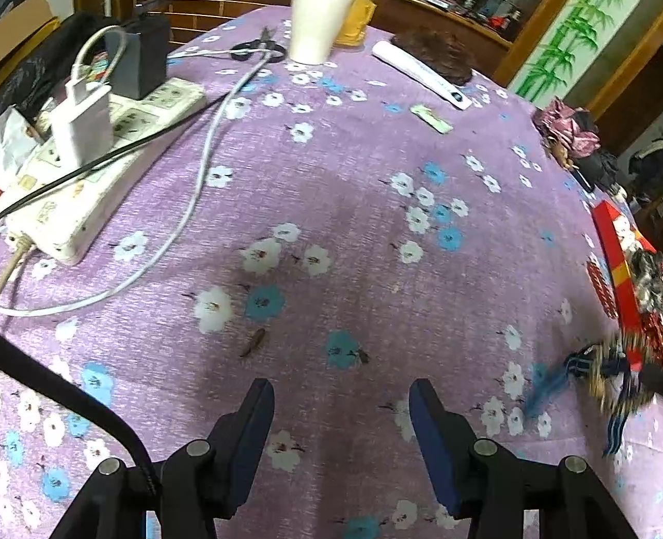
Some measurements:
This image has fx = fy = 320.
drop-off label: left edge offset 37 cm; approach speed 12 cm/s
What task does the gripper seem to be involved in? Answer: Possibly tidying a cluttered surface
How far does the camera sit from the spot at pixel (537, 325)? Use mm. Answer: roughly 232 mm
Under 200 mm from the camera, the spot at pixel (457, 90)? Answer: no
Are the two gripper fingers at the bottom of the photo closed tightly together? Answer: No, they are apart
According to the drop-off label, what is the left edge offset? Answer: The left edge offset is 37 cm.
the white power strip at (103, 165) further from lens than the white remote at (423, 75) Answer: no
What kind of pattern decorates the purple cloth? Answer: Floral
